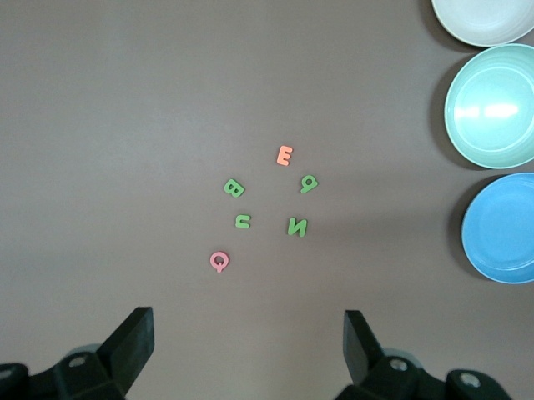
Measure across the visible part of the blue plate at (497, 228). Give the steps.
True size: about 18.1 cm
Edge pixels: (497, 180), (497, 281)
Size in pixels = 281 - 180 = 101 px
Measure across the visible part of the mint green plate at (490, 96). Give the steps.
True size: about 19.1 cm
Edge pixels: (489, 48), (489, 167)
Size in pixels = 167 - 48 = 119 px
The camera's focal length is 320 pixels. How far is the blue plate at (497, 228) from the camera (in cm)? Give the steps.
Depth = focal length * true size / size in pixels = 320 * 18.1 / 101 = 57.3 cm
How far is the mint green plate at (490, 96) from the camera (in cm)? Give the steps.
Depth = focal length * true size / size in pixels = 320 * 19.1 / 119 = 51.4 cm
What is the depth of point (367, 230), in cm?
58.2
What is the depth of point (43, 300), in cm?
61.1
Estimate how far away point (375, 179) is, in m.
0.569
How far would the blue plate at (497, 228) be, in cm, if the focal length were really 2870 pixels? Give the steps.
Depth = focal length * true size / size in pixels = 2870 * 18.1 / 101 = 514.3 cm
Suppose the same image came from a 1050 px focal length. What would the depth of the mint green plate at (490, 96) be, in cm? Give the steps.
Depth = focal length * true size / size in pixels = 1050 * 19.1 / 119 = 168.5 cm
